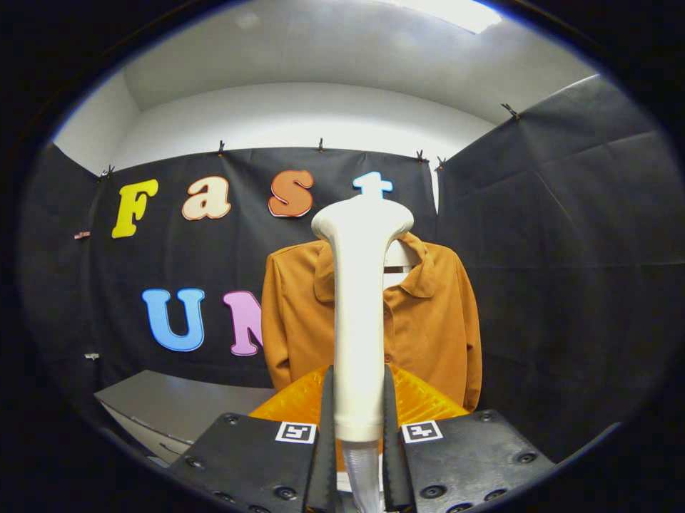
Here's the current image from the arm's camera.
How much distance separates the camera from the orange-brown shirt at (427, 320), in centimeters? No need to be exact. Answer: 40 cm
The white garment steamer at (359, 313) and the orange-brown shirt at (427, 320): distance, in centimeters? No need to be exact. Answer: 32 cm
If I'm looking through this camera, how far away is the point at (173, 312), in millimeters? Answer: 749 mm
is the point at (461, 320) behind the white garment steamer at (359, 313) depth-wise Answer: Yes
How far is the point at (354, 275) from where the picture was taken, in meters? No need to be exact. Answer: 0.14 m
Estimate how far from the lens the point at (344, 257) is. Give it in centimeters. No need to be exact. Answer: 15 cm
